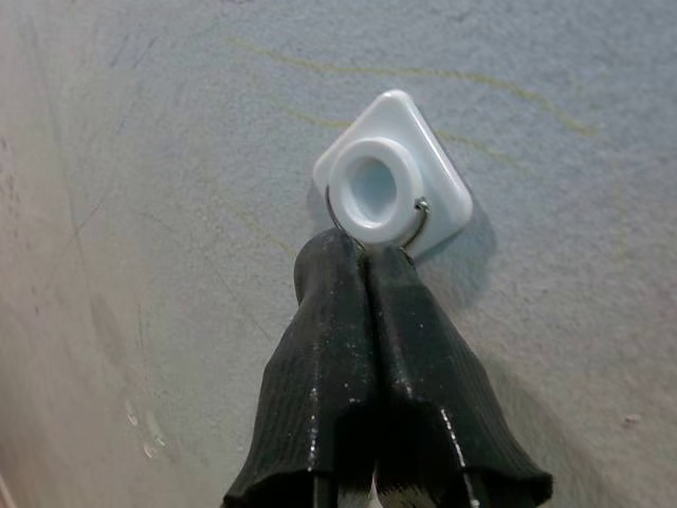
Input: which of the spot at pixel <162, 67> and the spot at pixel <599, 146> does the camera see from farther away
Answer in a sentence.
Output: It's the spot at pixel <162, 67>.
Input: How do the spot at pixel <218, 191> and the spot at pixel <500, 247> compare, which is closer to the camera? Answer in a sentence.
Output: The spot at pixel <500, 247> is nearer the lens.
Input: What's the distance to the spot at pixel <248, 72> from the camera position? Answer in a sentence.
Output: It's roughly 15.6 cm from the lens.
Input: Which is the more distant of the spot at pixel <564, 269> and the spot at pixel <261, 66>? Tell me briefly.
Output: The spot at pixel <261, 66>.
